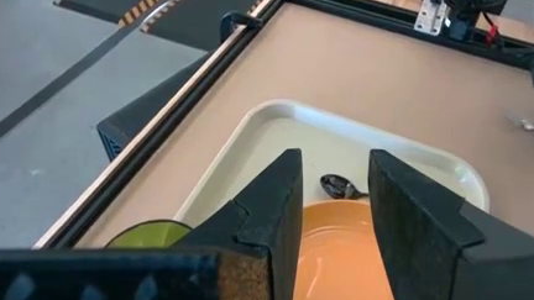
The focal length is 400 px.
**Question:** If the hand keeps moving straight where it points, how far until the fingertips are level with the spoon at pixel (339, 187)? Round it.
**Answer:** 37 cm

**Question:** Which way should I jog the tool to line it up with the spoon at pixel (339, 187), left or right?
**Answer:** right

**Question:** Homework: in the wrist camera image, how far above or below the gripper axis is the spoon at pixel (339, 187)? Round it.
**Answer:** down: 24 cm

